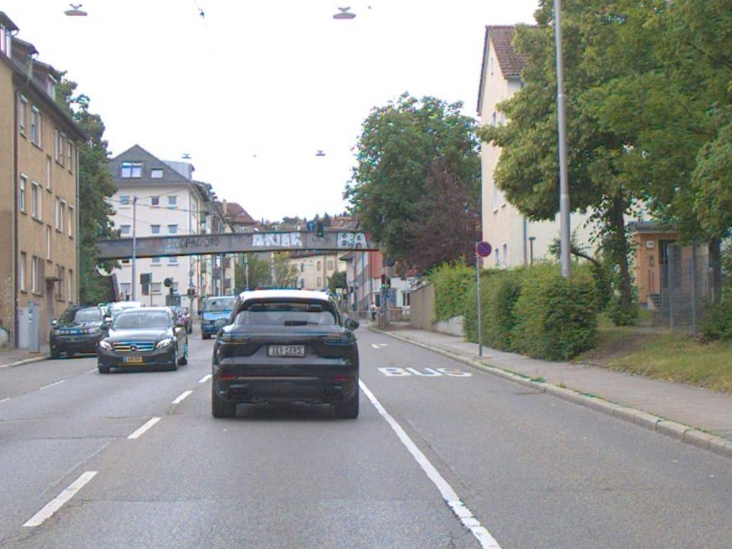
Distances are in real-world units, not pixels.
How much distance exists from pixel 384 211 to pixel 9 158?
28.5 metres

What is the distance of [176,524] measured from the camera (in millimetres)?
9904

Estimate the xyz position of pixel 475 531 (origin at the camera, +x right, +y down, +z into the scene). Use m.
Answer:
(0.74, 1.67, 9.57)

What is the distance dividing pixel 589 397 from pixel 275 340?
5996mm

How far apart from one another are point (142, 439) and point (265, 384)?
89.2 inches

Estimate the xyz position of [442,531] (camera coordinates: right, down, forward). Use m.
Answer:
(0.52, 1.66, 9.52)

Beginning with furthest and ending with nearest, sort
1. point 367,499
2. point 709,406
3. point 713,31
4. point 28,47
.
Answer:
1. point 28,47
2. point 713,31
3. point 709,406
4. point 367,499

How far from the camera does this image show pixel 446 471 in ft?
42.5

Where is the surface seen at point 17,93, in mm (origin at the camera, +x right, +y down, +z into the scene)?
(-12962, -6456, 52445)

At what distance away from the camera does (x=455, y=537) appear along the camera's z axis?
9.36m

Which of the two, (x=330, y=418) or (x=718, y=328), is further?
(x=718, y=328)

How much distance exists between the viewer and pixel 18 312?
51789 mm

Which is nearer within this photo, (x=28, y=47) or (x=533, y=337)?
(x=533, y=337)

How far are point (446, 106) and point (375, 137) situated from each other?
475cm

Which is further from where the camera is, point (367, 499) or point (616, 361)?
point (616, 361)

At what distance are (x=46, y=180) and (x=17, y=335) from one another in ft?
29.0

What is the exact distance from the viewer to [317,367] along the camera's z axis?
1773cm

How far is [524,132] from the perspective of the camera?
44717 millimetres

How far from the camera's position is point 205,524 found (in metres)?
9.86

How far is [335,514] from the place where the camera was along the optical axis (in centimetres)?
1036

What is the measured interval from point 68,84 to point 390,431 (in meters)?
59.2

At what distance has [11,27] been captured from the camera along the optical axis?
180ft

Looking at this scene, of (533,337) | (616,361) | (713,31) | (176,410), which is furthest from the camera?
(533,337)
